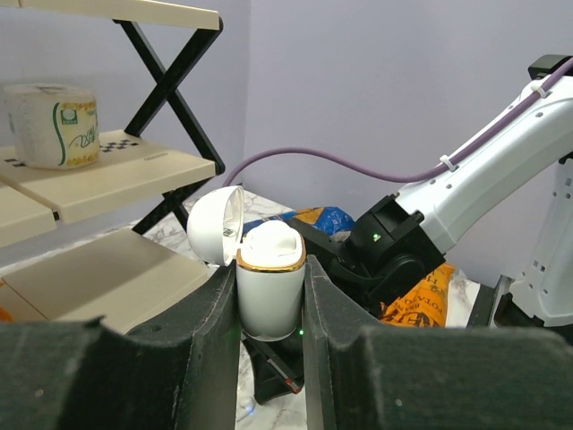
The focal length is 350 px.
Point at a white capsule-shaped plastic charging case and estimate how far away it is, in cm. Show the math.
Position in the image: (271, 254)
Endpoints: (213, 191), (297, 322)
Size in pixels = √((297 - 213)² + (322 - 191)²) = 156 px
True size ≈ 5.1 cm
Distance from the camera = focal length × true size / size in pixels = 350 × 5.1 / 156 = 11.4 cm
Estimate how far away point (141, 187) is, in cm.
43.8
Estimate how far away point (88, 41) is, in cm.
62.0
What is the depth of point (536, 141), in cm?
28.9
